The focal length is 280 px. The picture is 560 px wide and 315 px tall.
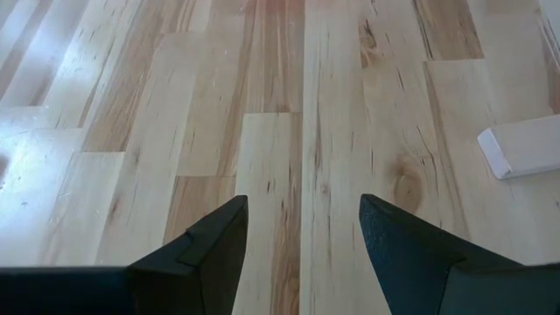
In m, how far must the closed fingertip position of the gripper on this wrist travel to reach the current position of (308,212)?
0.070

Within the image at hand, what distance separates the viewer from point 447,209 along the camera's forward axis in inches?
6.64

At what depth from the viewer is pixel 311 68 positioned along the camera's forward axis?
224mm

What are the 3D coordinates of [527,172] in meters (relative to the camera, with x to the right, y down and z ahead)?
(0.145, 0.008, 0.166)

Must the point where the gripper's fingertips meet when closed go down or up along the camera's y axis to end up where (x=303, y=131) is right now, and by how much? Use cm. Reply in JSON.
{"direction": "up", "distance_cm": 3.9}

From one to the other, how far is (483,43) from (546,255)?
154 mm

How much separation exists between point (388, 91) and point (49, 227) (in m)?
0.259

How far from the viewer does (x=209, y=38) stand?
25.1 cm

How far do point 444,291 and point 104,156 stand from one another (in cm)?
23.2

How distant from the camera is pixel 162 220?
18.8 centimetres

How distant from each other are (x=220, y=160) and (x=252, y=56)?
0.096 m

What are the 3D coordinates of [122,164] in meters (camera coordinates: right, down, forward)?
(-0.118, 0.004, 0.209)

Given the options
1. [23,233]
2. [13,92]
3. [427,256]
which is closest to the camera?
[427,256]

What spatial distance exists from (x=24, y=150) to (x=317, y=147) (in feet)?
0.765

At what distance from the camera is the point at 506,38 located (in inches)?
8.37

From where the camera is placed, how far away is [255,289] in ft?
0.537

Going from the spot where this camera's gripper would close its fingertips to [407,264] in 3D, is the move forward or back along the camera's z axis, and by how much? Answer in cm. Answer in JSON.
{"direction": "back", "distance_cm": 3.5}

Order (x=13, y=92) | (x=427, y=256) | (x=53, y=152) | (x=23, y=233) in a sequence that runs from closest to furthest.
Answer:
(x=427, y=256) → (x=23, y=233) → (x=53, y=152) → (x=13, y=92)

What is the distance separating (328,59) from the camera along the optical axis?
0.740 feet

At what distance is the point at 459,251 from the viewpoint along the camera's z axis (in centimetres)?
6.4

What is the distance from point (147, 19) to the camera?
0.273 meters

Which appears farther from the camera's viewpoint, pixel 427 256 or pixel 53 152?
pixel 53 152

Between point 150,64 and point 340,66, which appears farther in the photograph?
point 150,64

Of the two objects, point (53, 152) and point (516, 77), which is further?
point (53, 152)

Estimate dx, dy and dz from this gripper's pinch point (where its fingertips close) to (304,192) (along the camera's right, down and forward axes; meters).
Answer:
(0.004, 0.002, 0.074)

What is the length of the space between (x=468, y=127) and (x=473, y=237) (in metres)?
0.073

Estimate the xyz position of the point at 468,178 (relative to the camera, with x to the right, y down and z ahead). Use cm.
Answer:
(11.6, 1.1, 17.5)
